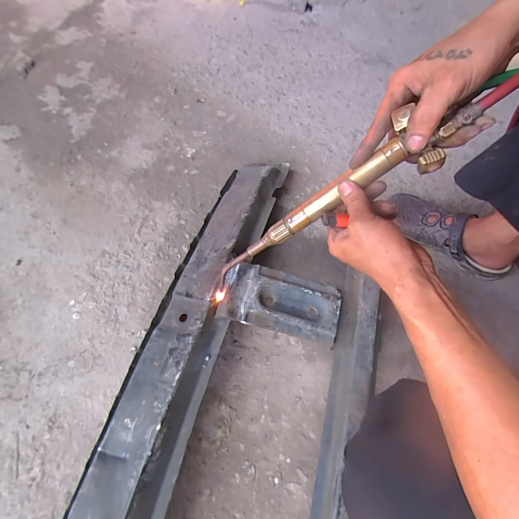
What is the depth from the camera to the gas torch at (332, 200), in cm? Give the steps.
Opposite edges: (222, 269), (485, 97)
True size parallel to the image plane ≈ 36.5 cm
Size in the image = √((485 - 222)² + (269 - 97)²) = 314 px
Focal length ≈ 290 px
Distance from the camera = focal length × true size / size in the image = 290 × 36.5 / 314 = 33.7 cm
